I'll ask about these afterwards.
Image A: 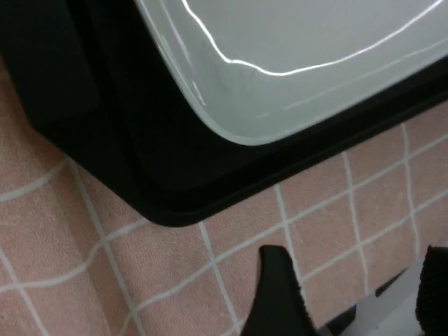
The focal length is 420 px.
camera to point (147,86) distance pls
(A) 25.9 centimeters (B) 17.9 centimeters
(B)
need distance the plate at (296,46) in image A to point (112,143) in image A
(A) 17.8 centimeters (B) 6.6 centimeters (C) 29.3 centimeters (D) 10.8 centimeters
(D)
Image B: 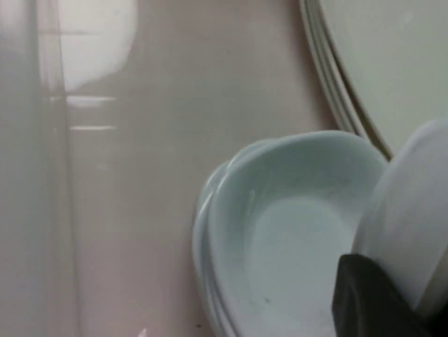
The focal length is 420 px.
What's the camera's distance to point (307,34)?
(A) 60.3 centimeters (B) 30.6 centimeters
(B)
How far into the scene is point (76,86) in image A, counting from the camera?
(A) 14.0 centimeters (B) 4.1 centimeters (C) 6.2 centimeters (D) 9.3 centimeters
(A)
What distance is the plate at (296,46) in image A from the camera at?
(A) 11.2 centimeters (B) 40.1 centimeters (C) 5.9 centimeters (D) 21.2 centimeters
(D)
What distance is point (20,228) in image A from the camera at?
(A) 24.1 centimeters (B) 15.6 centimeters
(B)
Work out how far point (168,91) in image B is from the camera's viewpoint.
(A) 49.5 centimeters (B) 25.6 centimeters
(B)
